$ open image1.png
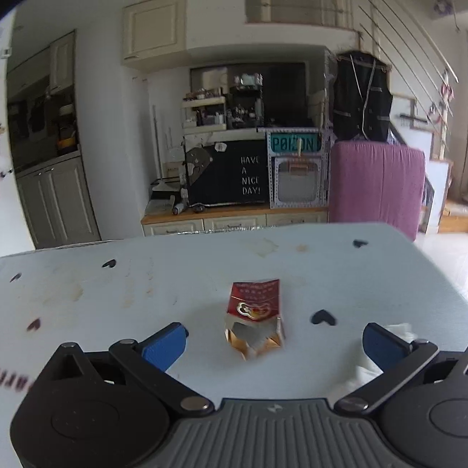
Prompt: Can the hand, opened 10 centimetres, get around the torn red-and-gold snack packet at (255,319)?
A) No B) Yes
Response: B) Yes

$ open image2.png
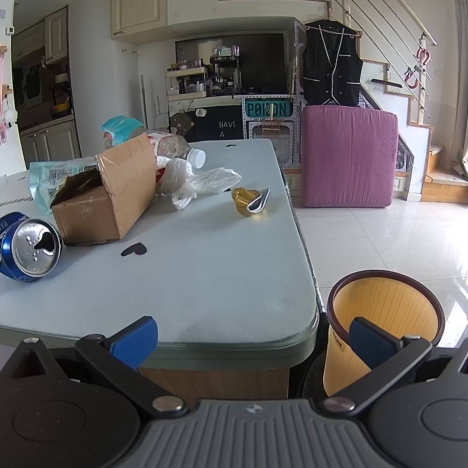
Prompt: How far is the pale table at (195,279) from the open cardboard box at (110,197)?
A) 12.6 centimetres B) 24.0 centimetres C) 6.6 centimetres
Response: A) 12.6 centimetres

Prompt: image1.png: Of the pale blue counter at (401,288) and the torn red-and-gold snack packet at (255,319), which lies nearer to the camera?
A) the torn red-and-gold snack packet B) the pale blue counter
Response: A) the torn red-and-gold snack packet

